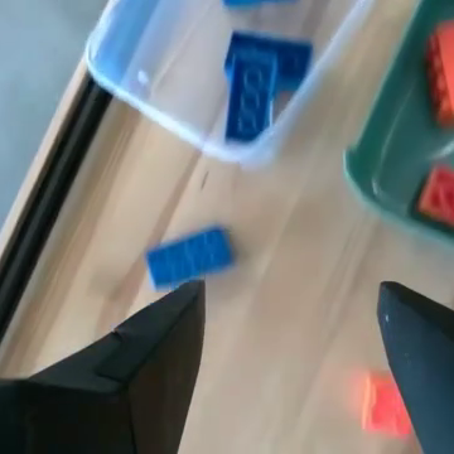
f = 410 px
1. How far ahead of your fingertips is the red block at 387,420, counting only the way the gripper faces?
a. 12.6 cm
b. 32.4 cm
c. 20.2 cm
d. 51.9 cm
a
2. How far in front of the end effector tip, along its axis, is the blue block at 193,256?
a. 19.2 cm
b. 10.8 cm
a
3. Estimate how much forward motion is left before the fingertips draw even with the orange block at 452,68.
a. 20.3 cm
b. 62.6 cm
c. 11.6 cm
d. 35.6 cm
a
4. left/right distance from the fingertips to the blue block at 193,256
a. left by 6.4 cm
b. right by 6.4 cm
a
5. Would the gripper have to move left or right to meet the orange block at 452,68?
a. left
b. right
b
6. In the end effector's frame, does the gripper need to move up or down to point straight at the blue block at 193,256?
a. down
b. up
a
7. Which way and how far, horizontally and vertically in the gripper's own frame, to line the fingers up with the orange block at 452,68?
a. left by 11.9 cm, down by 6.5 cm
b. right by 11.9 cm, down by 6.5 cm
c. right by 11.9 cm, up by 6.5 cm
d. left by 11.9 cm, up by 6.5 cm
c
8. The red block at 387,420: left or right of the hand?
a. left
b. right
b
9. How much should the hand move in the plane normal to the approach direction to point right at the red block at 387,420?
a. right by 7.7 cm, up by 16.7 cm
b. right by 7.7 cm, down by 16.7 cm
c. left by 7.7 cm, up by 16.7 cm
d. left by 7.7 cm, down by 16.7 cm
b
